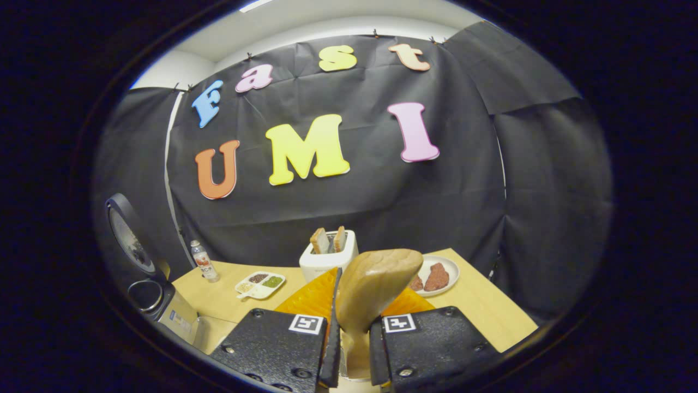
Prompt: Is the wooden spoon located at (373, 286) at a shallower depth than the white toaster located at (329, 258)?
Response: Yes.

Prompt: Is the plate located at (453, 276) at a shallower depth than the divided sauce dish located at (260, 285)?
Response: Yes.

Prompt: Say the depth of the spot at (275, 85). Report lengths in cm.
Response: 66.9 cm from the camera.

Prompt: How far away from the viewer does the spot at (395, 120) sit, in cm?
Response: 65.8 cm from the camera.

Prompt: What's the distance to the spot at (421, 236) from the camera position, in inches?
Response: 26.8 in.

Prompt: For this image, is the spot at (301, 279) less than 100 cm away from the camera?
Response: Yes.

